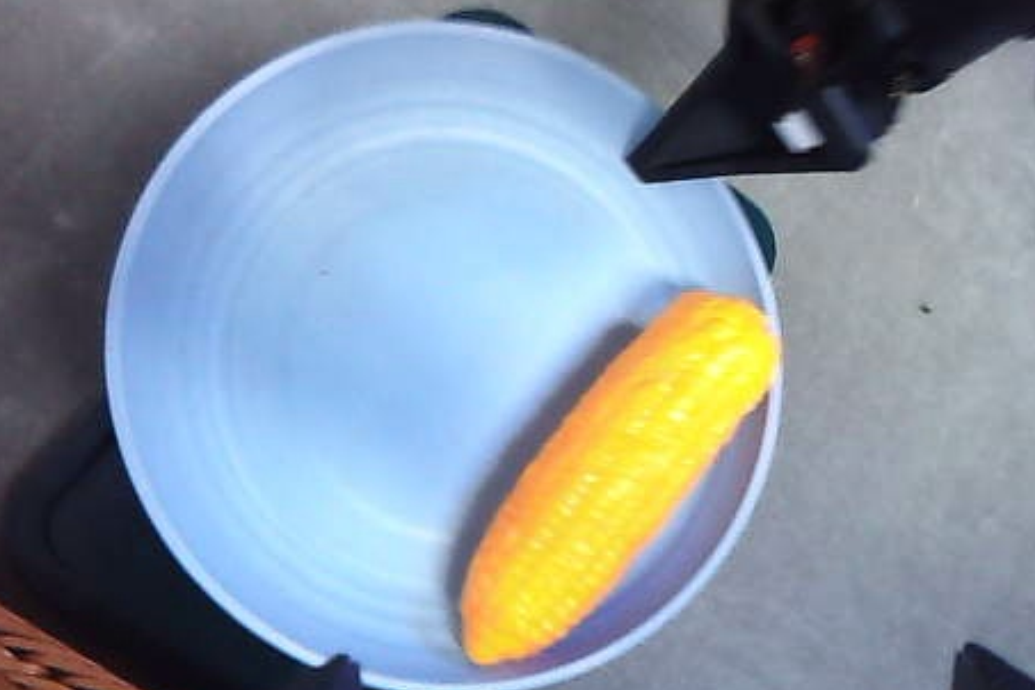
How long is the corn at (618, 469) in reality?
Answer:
15.3 centimeters.
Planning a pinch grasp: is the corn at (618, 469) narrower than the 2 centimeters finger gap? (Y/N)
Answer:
N
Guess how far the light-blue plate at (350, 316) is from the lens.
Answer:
36.7 centimeters or so.
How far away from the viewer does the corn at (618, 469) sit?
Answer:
Around 34.0 centimeters.
